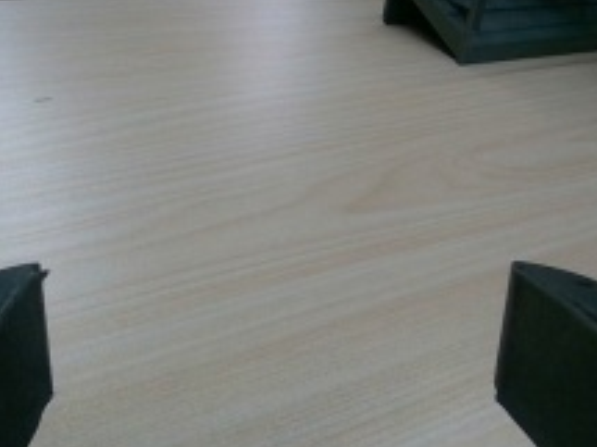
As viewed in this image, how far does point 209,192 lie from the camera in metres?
0.26

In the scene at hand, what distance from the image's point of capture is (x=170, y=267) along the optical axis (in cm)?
21.9

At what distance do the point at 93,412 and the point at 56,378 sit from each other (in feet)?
0.06

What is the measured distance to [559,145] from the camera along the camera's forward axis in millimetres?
349

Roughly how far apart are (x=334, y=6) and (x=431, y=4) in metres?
0.10

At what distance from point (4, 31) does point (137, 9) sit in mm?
107

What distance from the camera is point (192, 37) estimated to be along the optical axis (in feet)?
1.40

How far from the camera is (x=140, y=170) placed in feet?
0.89

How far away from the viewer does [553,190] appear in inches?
12.00

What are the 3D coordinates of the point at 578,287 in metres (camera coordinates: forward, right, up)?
(0.091, 0.040, -0.009)

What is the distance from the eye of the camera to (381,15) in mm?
524

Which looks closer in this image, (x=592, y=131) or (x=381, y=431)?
(x=381, y=431)

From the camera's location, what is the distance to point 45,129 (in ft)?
0.95

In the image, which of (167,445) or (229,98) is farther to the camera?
(229,98)

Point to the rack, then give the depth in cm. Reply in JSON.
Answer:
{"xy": [540, 26], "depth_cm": 46.8}

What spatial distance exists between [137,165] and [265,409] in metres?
0.14

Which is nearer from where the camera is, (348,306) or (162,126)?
(348,306)

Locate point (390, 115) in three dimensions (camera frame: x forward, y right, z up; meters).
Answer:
(0.355, 0.051, 0.061)
